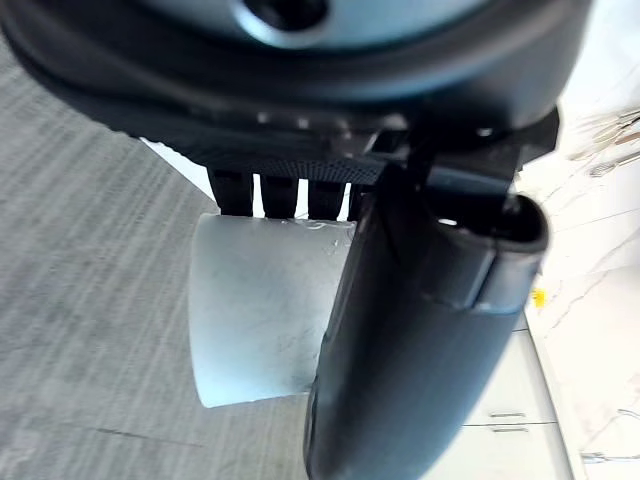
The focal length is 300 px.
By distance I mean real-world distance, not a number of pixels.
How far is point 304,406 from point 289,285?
1042 millimetres

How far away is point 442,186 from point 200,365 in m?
0.089

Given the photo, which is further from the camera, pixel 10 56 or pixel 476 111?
pixel 10 56

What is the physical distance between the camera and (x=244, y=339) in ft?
0.315

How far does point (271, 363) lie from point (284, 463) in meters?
0.990

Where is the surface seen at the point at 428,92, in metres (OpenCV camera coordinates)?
(0.014, -0.024, 0.046)

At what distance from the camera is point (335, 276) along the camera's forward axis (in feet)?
0.336

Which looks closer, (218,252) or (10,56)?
(218,252)

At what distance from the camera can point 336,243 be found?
4.21 inches

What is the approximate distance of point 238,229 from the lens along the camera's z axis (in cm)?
10.8

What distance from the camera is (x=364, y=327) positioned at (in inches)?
2.36

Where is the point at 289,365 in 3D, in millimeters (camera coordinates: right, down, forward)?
(-14, 36, 96)

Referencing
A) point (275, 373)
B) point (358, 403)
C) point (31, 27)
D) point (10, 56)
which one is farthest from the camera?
point (10, 56)

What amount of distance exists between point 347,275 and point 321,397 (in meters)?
0.032

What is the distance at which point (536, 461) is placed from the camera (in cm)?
114.4

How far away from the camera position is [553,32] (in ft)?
0.135

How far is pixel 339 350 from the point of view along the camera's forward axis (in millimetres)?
67

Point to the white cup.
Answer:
(260, 310)
